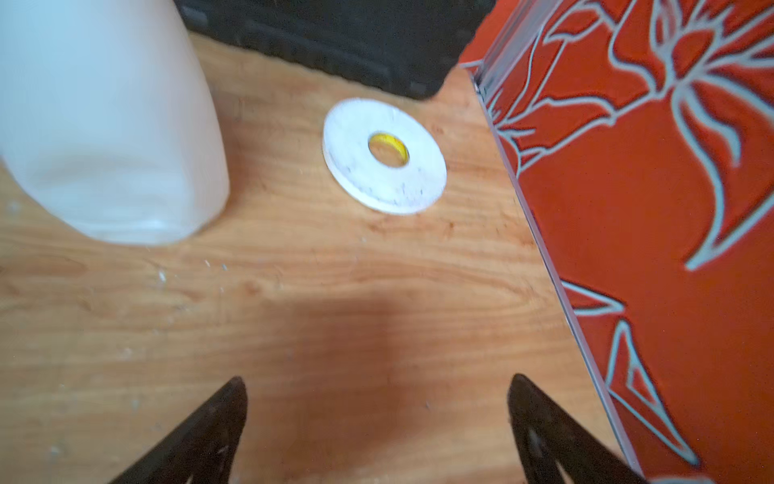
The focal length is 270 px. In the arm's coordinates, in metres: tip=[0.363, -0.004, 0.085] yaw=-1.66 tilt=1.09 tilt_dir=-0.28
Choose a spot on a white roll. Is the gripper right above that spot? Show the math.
White roll: pixel (401, 190)
Spot straight below the gripper: (336, 405)
Offset right in the image ≈ 0.040 m
Offset up in the image ≈ 0.150 m
Image right, in the arm's axes = (cos(yaw), sin(yaw)) = (cos(-1.66), sin(-1.66)) = (-0.089, -0.996)
Image up, in the arm's axes = (-sin(yaw), cos(yaw)) = (0.996, -0.089)
Move = offset right * image right + offset up * image up = 0.040 * (-0.089, -0.996) + 0.150 * (0.996, -0.089) = (0.146, -0.053) m
Target = tip + move = (0.363, -0.004) + (0.146, -0.053) = (0.509, -0.057) m
Distance to move = sqrt(0.146^2 + (-0.053)^2) = 0.155 m
Lined up (within 0.02 m)? 0.155 >= 0.02, so no
